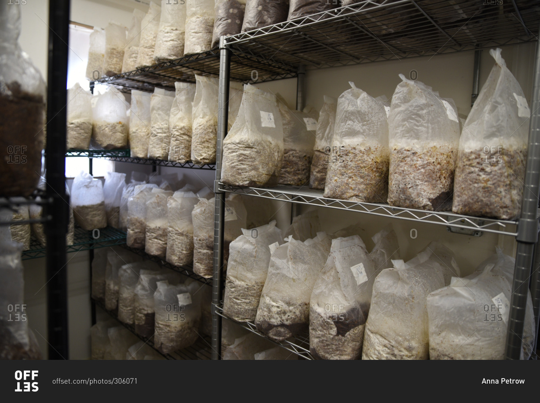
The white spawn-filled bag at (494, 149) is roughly 16.3 centimetres across.
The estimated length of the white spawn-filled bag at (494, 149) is 40.4 centimetres.
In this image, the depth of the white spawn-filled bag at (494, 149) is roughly 106.1 centimetres.
